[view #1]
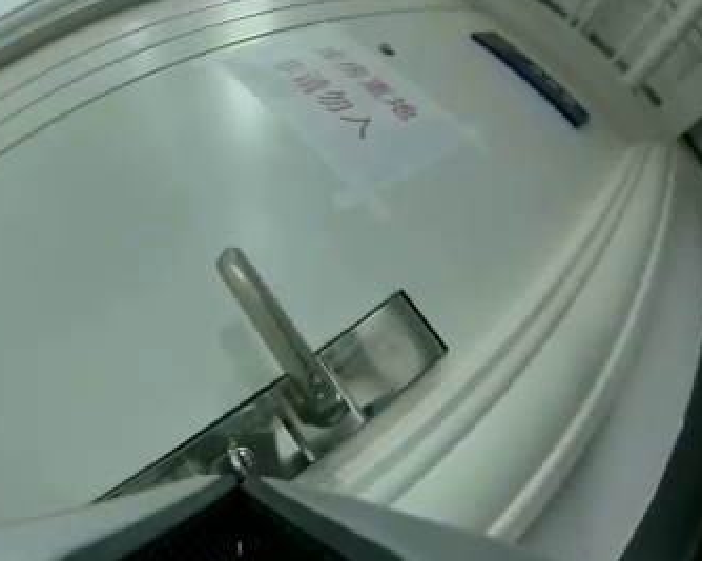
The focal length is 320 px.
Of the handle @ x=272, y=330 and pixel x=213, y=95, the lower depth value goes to the handle @ x=272, y=330.
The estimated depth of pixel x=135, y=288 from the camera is twenty-three centimetres.
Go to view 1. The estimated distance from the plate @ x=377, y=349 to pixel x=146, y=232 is twenty-three centimetres.
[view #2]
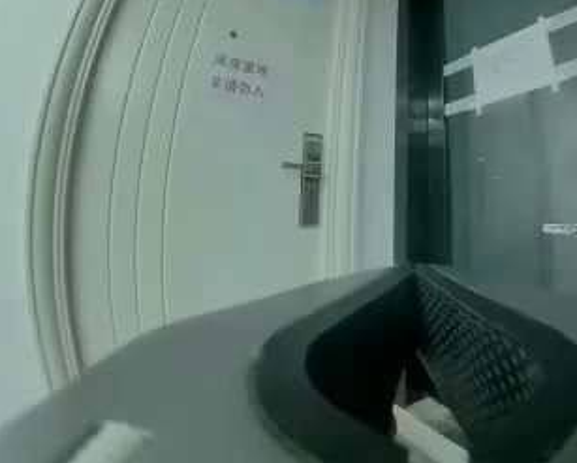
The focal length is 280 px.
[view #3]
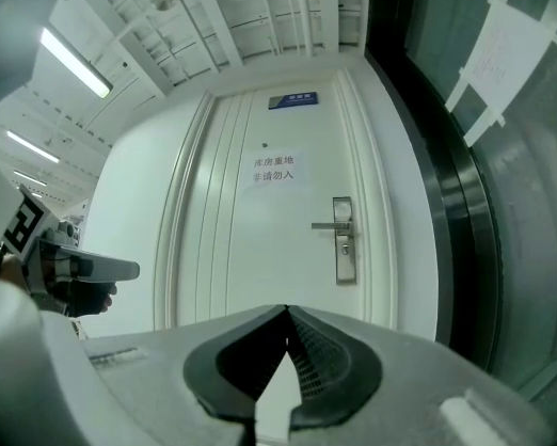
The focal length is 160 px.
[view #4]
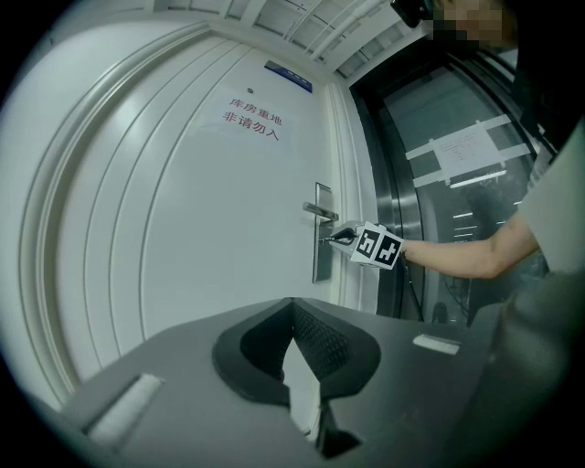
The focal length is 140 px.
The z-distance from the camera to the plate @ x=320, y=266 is forty-one centimetres.
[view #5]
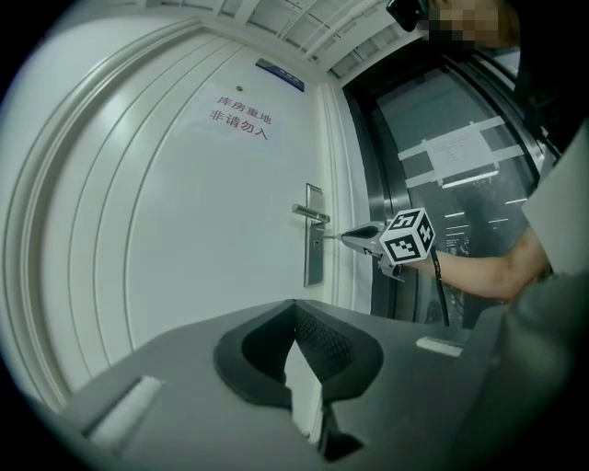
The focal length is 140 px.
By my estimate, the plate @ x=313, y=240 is forty-two centimetres from the camera.
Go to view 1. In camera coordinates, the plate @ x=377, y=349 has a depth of twenty-seven centimetres.
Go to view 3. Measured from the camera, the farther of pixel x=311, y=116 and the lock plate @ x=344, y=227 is pixel x=311, y=116.
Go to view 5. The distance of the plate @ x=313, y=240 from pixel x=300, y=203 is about twelve centimetres.
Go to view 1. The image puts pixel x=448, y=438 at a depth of twenty-three centimetres.
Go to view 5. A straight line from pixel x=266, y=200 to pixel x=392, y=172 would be sixty-eight centimetres long.
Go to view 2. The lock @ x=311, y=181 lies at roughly one hundred centimetres from the camera.
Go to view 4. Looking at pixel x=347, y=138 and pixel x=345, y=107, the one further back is pixel x=345, y=107.
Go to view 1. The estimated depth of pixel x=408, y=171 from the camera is thirty-seven centimetres.
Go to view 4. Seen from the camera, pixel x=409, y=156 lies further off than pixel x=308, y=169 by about eleven centimetres.
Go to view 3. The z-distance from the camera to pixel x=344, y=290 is fifty-two centimetres.
